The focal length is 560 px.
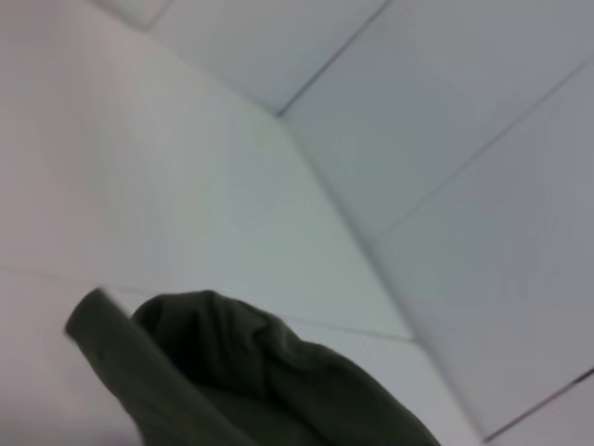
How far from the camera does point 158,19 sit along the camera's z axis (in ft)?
3.036

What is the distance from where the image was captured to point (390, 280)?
3.228ft

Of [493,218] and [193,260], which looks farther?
[493,218]

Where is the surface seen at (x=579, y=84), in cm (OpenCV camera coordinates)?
(45.5, -22.4, 90.0)

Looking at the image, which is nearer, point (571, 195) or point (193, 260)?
point (193, 260)

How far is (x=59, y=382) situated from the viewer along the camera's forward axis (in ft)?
1.165

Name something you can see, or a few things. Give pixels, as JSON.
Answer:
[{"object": "shirt", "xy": [251, 373]}]

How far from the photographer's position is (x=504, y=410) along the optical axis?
0.865 metres

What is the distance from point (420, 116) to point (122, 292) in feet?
2.471

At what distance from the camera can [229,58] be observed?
1.053 meters

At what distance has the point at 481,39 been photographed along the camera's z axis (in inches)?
39.82

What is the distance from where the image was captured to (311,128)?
1.203 meters

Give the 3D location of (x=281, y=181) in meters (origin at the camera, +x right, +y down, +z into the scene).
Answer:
(-0.014, -0.072, 0.902)

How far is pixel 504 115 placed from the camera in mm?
961

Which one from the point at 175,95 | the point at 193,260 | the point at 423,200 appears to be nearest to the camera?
the point at 193,260

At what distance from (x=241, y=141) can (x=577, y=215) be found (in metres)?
0.525

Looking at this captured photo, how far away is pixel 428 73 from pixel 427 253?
1.113ft

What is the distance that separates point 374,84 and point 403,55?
0.075m
